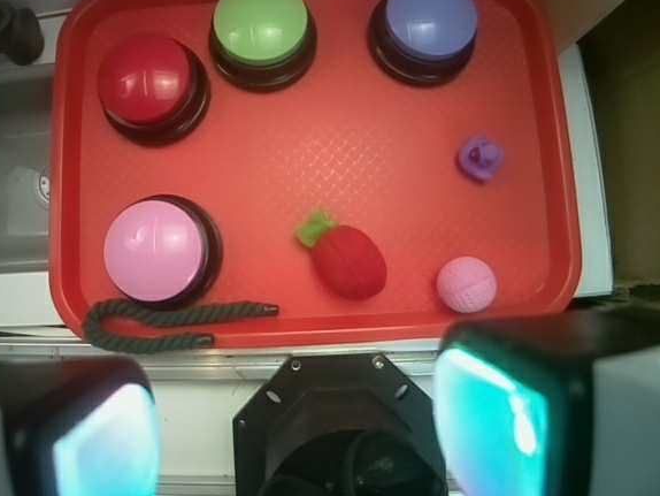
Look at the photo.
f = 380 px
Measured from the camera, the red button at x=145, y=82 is 260 mm away.
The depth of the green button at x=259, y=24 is 270 mm.
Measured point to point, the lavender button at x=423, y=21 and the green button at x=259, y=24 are 123 mm apart.
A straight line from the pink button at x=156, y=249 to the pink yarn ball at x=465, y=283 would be 218 mm long.
